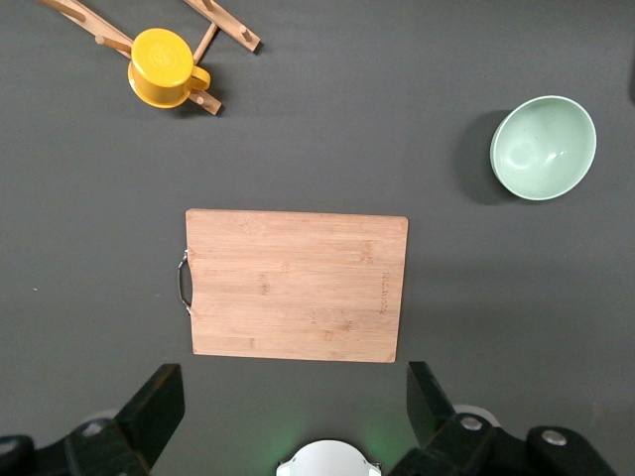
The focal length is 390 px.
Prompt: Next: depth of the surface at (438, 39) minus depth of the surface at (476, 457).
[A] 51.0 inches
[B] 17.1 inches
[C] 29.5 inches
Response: [B]

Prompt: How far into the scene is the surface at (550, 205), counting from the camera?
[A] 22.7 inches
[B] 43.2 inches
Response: [A]

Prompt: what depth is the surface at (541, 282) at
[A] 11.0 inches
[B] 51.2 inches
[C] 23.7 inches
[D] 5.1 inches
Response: [C]

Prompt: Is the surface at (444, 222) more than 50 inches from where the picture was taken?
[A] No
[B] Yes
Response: [A]

